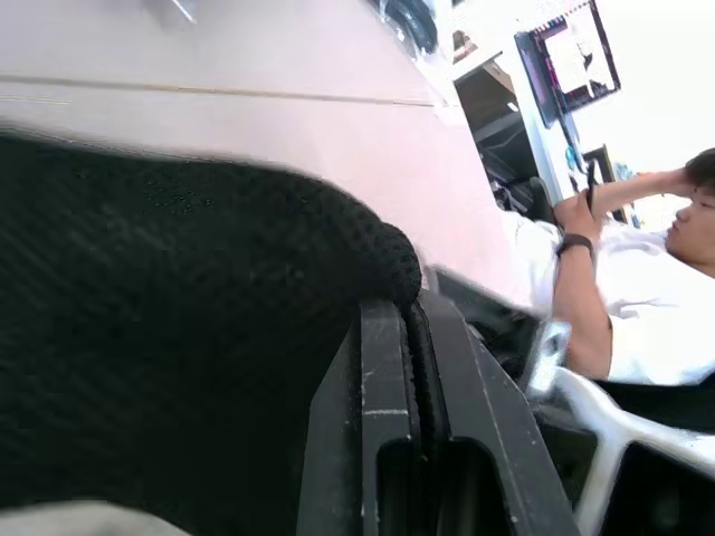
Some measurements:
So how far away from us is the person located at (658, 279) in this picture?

~84.2cm.

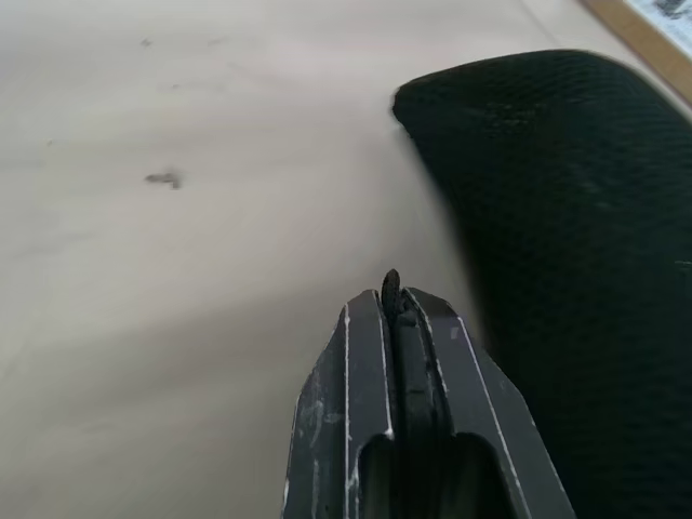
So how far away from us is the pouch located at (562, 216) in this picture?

~10.0cm.

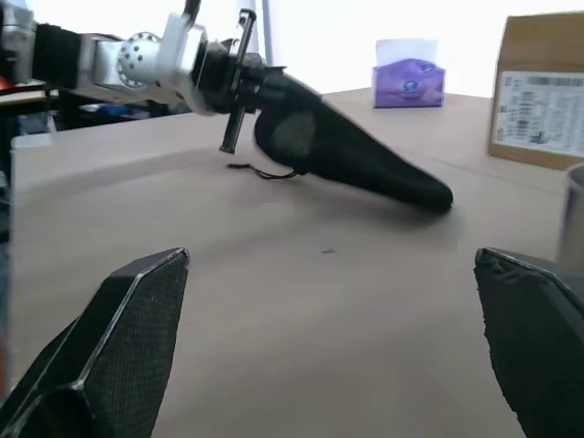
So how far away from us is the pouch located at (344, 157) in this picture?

~31.2cm.

